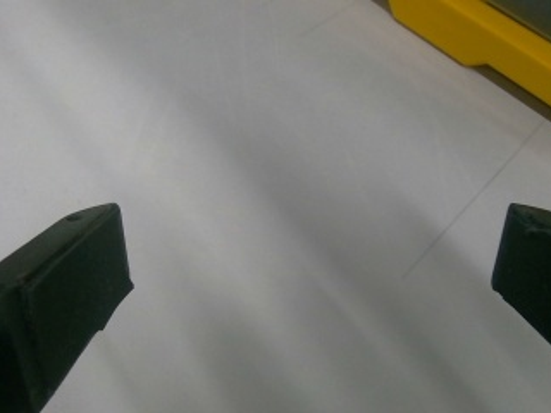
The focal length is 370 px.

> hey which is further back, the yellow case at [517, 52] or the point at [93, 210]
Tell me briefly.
That's the yellow case at [517, 52].
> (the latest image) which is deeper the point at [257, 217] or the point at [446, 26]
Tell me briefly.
The point at [446, 26] is further away.
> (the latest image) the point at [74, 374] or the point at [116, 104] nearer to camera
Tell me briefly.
It's the point at [74, 374].
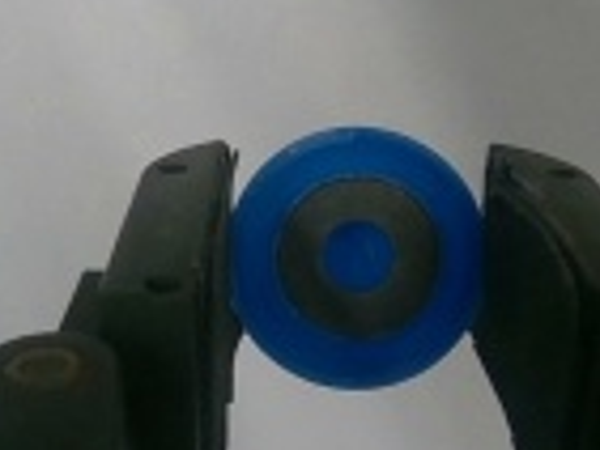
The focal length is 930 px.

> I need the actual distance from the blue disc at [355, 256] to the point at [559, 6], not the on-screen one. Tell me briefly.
Approximately 5.1 inches.
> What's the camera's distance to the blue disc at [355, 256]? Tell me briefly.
3.6 inches or so.
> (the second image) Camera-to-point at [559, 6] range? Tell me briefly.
7.9 inches from the camera.
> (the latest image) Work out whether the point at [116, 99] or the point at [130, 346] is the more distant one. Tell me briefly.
The more distant is the point at [116, 99].
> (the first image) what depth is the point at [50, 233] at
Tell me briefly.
Estimated at 2.9 inches.
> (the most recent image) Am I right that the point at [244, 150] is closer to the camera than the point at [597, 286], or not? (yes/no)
no
